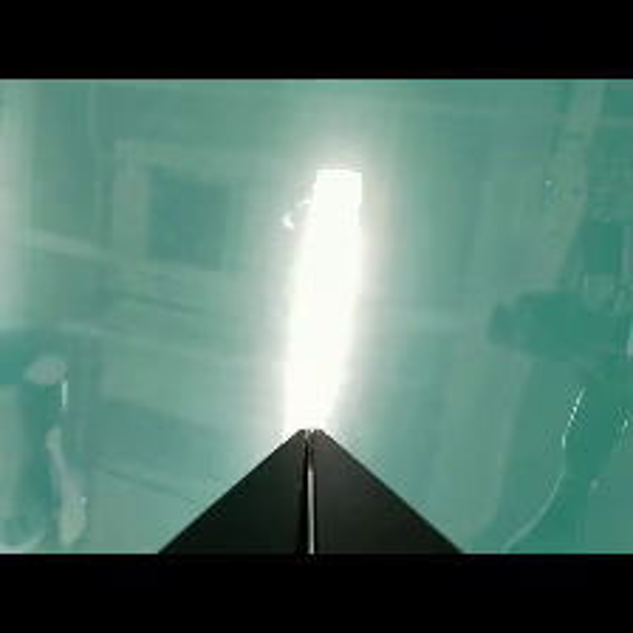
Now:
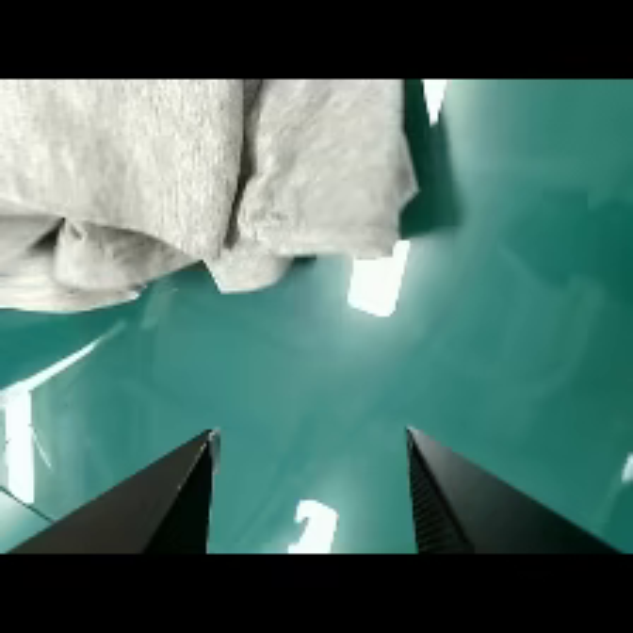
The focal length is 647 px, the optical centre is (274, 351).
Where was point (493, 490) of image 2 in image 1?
on the gripper
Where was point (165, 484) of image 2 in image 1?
on the gripper
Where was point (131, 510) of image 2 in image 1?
on the gripper
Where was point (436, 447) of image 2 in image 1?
on the gripper
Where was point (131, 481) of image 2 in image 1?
on the gripper
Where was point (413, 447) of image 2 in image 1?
on the gripper
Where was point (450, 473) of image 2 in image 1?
on the gripper
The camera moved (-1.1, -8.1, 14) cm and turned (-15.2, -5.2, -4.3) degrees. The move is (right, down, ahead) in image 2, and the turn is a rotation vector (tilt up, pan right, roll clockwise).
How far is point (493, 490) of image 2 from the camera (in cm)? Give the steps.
Same point in image 1: it moves with the camera, so can't triangulate
Depth by eye ~ 12.5 cm
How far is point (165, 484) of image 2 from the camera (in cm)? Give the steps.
Same point in image 1: it moves with the camera, so can't triangulate
Depth by eye ~ 13.3 cm
